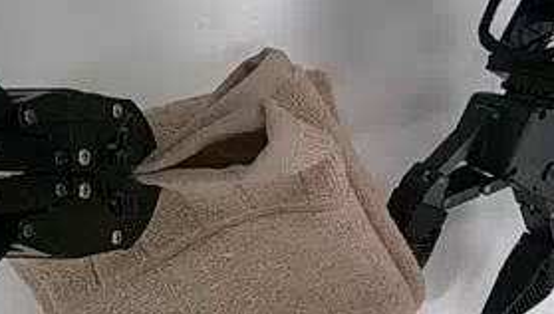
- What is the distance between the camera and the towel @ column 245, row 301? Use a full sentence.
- The depth of the towel @ column 245, row 301 is 9.4 in.
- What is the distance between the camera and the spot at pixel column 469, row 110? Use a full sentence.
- The depth of the spot at pixel column 469, row 110 is 10.0 in.
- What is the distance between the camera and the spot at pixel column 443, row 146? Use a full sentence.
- The depth of the spot at pixel column 443, row 146 is 9.9 in.
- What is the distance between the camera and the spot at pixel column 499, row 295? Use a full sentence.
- The depth of the spot at pixel column 499, row 295 is 11.7 in.
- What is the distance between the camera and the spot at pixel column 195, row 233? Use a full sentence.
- The depth of the spot at pixel column 195, row 233 is 9.4 in.
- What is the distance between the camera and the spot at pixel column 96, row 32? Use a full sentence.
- The depth of the spot at pixel column 96, row 32 is 10.0 in.
